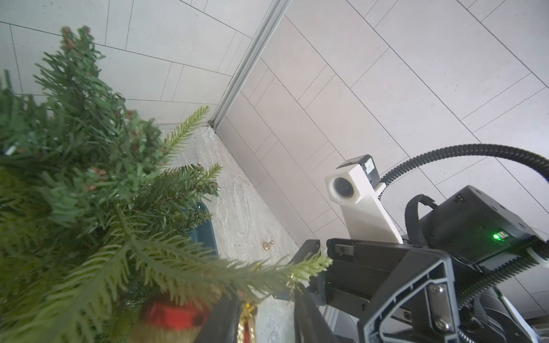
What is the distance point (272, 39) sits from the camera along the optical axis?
0.61 metres

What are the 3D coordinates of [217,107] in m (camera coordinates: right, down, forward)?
(-0.196, -0.259, 0.748)

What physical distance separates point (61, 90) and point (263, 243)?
56.4 centimetres

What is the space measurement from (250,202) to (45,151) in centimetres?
57.5

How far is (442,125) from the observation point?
46.6 centimetres

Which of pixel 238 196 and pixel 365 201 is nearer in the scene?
pixel 365 201

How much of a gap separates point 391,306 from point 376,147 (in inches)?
20.32

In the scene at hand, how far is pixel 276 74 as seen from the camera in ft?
2.10

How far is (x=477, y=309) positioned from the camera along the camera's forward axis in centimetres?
15.0

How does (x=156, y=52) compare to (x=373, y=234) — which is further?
(x=156, y=52)

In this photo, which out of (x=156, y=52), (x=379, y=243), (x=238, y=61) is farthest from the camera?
(x=238, y=61)

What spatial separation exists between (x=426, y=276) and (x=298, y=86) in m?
0.59

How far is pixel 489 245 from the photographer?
0.14m

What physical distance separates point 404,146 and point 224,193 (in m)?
0.53

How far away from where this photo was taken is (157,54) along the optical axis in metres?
0.45

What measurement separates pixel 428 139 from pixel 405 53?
205 mm

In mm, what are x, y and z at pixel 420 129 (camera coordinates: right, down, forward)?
(391, -117, 489)

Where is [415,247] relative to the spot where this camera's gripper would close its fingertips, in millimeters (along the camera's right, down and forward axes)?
(121, 2, 61)

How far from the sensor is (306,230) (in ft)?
2.44

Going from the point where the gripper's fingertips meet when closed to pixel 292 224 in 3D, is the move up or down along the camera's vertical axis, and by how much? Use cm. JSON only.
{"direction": "down", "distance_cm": 12.4}

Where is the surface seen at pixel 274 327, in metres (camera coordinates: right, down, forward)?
(0.018, 0.352, 0.486)

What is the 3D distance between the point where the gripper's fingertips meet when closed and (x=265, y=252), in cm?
52.3

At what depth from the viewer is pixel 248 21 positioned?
54.0 cm

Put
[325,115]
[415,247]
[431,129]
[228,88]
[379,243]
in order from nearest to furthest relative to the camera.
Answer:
1. [415,247]
2. [379,243]
3. [431,129]
4. [325,115]
5. [228,88]

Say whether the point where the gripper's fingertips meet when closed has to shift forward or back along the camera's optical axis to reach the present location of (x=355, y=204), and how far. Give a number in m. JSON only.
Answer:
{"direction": "forward", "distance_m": 0.091}

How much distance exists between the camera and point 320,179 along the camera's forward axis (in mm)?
661

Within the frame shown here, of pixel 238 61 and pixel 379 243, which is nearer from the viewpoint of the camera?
pixel 379 243
